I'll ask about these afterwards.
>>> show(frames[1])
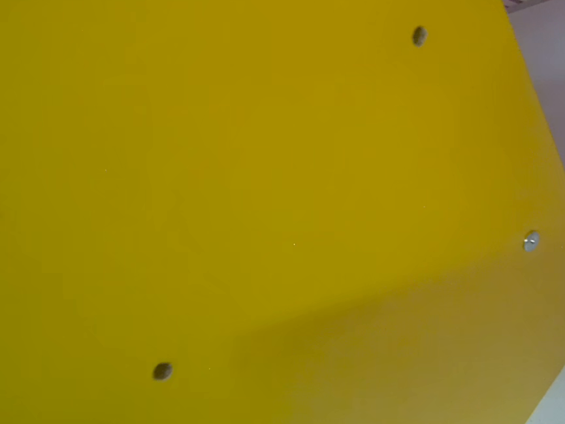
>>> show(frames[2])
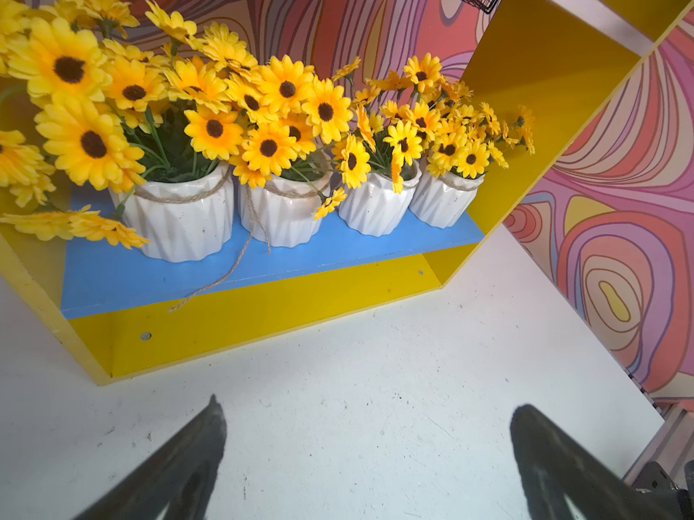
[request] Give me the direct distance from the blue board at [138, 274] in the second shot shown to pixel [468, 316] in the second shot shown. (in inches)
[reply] 19.5 inches.
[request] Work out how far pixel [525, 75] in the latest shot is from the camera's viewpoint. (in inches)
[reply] 14.6 inches.
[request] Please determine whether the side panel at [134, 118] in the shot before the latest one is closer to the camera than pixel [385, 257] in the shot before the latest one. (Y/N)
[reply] Y.
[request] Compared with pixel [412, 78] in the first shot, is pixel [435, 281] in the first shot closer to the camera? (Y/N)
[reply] N.
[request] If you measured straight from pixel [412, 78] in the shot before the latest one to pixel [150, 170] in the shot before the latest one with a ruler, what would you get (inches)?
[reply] 3.3 inches.
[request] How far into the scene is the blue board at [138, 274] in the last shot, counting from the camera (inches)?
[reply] 10.1 inches.
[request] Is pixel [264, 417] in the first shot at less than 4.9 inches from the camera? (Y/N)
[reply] N.
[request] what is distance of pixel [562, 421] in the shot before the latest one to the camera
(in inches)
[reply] 11.0 inches.
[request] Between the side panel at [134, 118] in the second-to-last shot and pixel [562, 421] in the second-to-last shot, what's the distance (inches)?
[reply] 12.7 inches.
